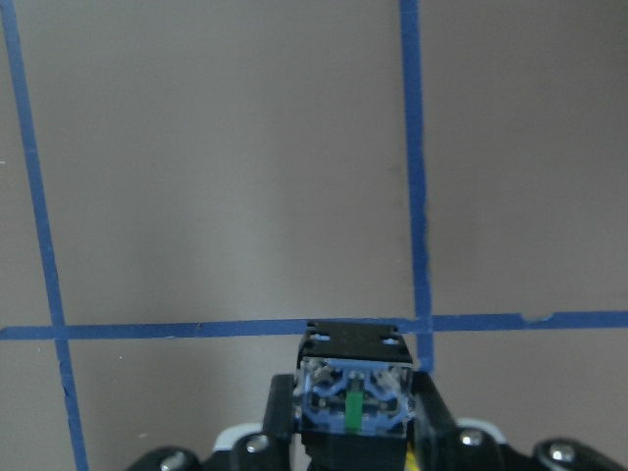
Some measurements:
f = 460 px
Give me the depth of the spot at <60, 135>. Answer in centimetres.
It's roughly 28.4 cm from the lens.
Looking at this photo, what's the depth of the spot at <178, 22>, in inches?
10.3 in from the camera.
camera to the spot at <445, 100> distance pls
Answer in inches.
The spot at <445, 100> sits about 9.6 in away.
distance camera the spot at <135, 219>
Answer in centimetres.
Looks like 28.4 cm.
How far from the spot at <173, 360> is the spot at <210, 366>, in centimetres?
Just about 2.5 cm.
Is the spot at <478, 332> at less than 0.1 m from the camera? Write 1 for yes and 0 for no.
0
